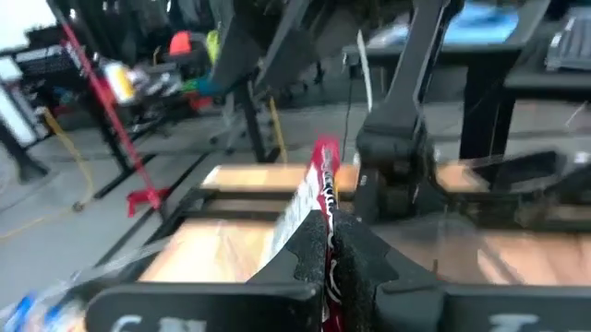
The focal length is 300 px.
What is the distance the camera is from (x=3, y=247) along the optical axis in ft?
6.71

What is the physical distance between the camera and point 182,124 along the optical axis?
358.0cm

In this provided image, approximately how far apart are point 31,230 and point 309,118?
2442 millimetres

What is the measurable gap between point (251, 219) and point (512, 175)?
0.42 meters

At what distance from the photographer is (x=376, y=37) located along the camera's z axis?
34.18 inches

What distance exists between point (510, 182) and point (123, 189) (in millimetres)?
2682

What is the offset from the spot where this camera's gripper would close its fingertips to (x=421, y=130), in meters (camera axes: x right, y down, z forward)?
(0.139, -0.066, 0.250)

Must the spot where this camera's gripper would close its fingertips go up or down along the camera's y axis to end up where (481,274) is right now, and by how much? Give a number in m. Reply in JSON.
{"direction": "down", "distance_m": 0.102}

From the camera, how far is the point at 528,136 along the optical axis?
196.5 cm

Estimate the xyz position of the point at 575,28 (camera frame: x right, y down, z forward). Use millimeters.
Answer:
(666, -339, 712)

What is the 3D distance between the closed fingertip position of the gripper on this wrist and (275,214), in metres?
0.38

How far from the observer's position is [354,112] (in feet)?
9.72

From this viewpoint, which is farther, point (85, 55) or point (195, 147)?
point (195, 147)

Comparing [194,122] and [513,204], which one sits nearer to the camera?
[513,204]

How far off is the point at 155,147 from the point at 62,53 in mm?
1494

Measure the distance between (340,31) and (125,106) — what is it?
6.728 feet

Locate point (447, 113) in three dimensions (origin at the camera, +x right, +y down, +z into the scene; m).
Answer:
(1.315, -0.487, 2.620)

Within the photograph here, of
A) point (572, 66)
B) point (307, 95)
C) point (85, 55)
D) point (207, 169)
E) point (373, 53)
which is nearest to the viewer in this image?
point (572, 66)

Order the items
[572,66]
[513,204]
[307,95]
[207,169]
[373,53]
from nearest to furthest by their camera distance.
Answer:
[513,204], [572,66], [373,53], [207,169], [307,95]

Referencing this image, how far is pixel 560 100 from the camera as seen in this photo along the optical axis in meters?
0.61

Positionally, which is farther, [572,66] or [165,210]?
[165,210]

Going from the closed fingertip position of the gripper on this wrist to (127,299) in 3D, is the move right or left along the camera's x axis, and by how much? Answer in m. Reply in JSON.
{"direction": "left", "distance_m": 0.030}

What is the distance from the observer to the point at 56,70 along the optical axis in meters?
1.72

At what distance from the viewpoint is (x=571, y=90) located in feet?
1.93

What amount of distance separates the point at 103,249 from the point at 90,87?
1.00m

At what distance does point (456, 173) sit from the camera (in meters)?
0.51

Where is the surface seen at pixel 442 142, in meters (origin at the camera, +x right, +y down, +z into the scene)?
(1.075, -0.198, 2.214)
